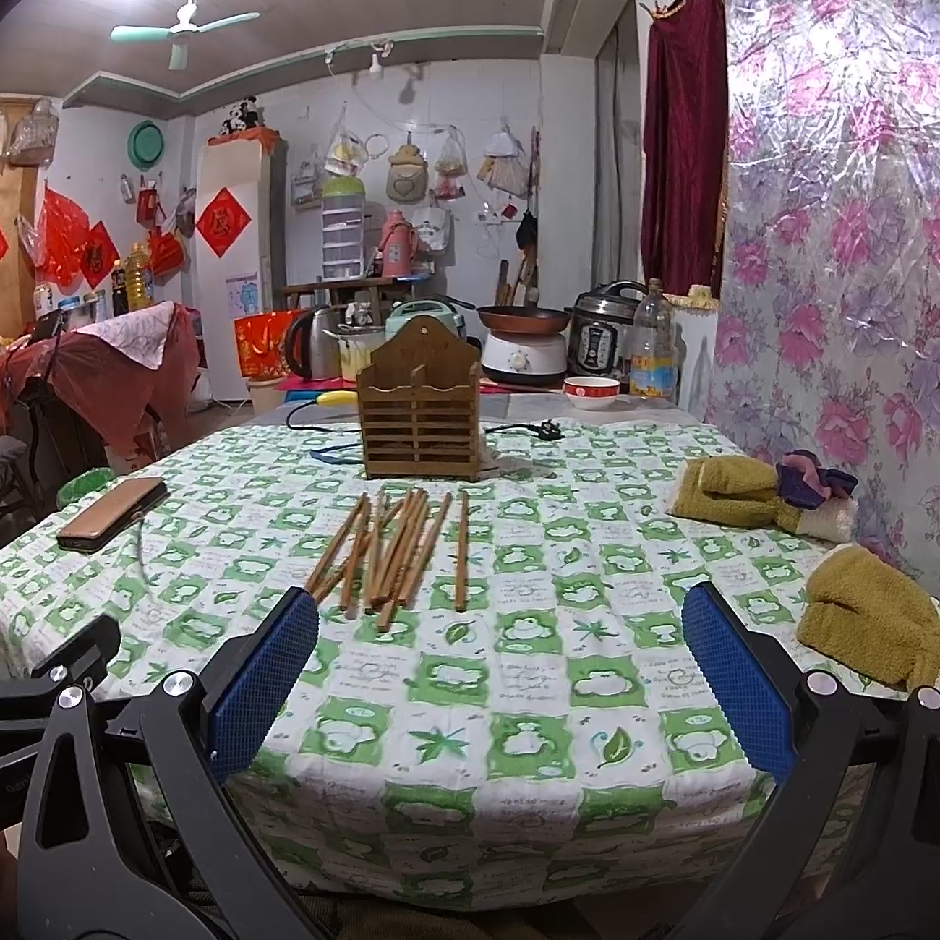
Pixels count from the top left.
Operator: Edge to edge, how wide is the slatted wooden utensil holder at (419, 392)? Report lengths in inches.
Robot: 6in
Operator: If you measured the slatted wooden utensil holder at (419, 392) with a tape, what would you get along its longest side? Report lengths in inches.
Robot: 8in
